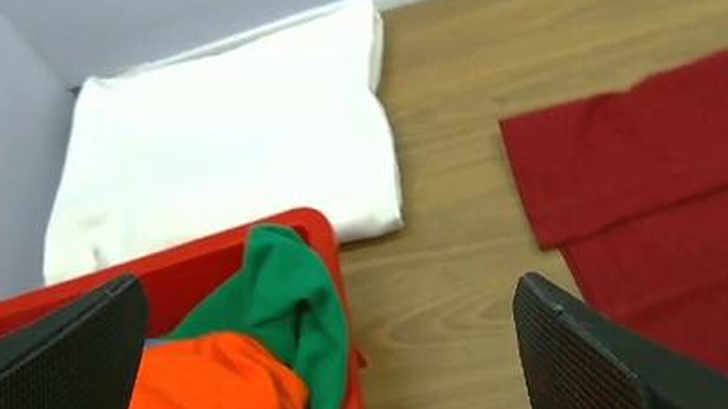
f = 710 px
The gap from the gripper tips to the red plastic bin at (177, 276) is around 28.6 centimeters.
